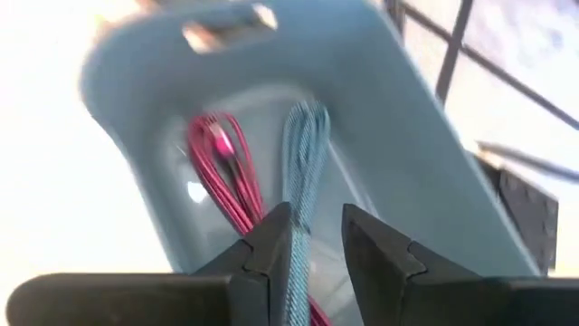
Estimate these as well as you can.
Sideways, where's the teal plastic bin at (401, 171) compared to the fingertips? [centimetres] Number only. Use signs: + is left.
-5.8
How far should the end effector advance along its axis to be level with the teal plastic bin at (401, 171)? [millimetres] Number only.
74
